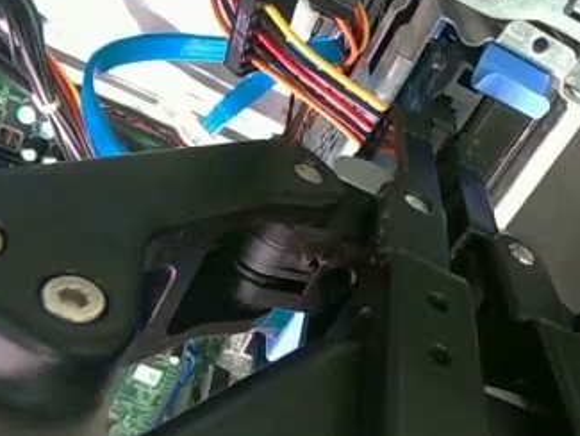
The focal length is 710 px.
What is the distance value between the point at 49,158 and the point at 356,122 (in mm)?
196

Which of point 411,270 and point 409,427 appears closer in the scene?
point 409,427

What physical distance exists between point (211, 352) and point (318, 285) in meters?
0.260

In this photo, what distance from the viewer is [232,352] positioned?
1.190 feet

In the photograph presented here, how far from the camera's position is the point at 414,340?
0.083 meters

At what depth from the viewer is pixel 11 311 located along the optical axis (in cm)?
7.1

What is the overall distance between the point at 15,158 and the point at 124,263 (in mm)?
259

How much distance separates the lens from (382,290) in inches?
3.65

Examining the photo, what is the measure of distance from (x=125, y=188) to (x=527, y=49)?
0.296 feet

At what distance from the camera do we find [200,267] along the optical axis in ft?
0.364

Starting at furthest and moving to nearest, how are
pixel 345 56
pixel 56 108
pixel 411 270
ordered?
1. pixel 56 108
2. pixel 345 56
3. pixel 411 270

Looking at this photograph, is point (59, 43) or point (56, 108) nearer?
point (56, 108)

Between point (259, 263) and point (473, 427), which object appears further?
point (259, 263)

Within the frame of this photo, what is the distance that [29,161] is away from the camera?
318mm

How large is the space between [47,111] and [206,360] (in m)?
0.161

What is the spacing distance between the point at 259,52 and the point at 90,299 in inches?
3.82

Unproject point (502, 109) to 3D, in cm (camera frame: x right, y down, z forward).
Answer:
(4.8, -2.4, 15.4)

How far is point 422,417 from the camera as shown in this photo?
0.073m

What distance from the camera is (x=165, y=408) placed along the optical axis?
1.314 feet

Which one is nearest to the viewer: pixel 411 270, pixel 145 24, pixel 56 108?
pixel 411 270

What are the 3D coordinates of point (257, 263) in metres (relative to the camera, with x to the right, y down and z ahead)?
(-0.005, 0.007, 0.114)

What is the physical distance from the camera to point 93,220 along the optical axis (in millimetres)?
86

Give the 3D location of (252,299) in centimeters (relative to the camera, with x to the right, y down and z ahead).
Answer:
(-0.6, 1.3, 11.4)
